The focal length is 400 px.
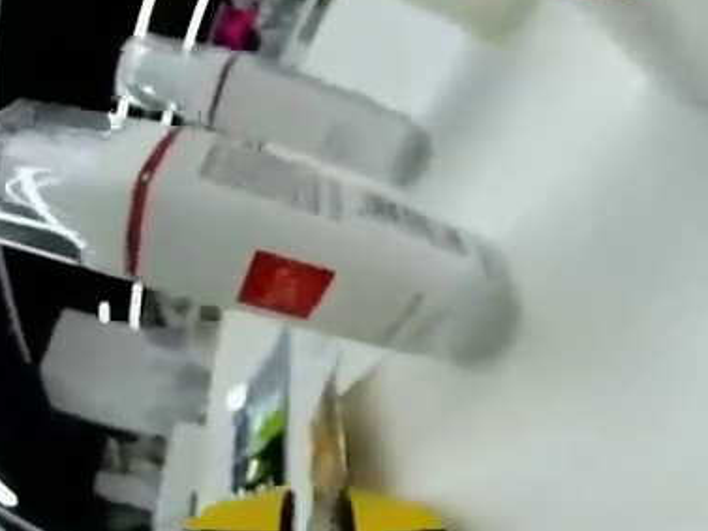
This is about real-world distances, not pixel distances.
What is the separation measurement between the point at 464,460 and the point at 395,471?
0.03 m

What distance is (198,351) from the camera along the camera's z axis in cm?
326.9

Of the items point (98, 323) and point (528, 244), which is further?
point (98, 323)

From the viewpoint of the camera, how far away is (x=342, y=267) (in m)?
0.07

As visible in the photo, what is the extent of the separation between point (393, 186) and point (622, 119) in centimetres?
11.3

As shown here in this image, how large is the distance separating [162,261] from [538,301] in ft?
0.26

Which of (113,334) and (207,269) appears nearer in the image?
(207,269)

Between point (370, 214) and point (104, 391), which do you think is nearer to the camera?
point (370, 214)

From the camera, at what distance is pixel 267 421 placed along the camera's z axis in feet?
0.81

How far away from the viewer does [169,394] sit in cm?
377.8

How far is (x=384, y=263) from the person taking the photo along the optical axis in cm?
7.7

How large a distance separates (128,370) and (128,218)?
453.3cm

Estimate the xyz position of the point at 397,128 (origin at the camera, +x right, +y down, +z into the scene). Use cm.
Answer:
(1.7, -5.4, 15.0)

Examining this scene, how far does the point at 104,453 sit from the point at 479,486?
16.201 feet

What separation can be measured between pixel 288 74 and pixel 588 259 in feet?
0.39

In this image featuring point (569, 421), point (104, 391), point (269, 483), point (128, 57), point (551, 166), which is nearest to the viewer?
point (569, 421)

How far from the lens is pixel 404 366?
0.425ft

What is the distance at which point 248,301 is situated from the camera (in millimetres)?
76

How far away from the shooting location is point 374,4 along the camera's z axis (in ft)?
1.11

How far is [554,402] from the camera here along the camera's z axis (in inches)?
2.83

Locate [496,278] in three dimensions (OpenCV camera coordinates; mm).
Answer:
(34, 2, 91)

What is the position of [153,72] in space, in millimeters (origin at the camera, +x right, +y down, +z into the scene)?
(-72, -75, 123)

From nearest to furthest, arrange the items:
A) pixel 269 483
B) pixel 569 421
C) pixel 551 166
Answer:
pixel 569 421 → pixel 551 166 → pixel 269 483
